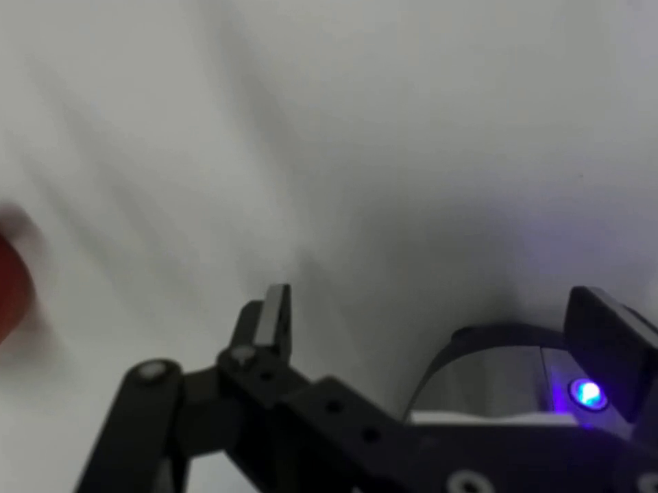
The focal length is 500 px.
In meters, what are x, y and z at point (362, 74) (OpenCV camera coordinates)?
(0.011, -0.056, 0.165)

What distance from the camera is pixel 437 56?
158 mm

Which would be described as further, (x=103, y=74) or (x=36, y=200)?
(x=36, y=200)

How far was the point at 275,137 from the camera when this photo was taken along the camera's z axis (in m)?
0.18

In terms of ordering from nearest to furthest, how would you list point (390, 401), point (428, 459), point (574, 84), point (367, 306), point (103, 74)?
point (428, 459)
point (574, 84)
point (103, 74)
point (367, 306)
point (390, 401)

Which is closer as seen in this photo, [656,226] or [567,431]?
[567,431]

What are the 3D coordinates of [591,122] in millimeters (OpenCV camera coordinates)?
(83, -40, 160)

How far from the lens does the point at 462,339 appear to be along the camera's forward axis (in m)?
0.21

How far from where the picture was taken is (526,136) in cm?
16.6

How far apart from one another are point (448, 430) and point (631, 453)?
0.03 metres

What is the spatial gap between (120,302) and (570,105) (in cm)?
21.0

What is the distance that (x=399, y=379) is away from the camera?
0.773 feet

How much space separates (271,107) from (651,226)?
0.14m

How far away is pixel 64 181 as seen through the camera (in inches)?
8.38

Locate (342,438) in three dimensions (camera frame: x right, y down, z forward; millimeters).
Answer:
(2, 32, 84)

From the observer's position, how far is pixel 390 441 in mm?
83

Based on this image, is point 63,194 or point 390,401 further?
point 390,401

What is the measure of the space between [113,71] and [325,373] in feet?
0.52

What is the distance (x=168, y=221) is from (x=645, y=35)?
0.18m

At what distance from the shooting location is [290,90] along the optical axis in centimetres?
17.2

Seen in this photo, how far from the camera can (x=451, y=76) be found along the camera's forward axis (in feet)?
0.53

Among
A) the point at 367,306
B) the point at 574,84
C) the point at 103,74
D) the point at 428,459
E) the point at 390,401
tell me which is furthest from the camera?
the point at 390,401

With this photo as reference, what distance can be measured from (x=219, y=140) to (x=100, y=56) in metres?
0.05
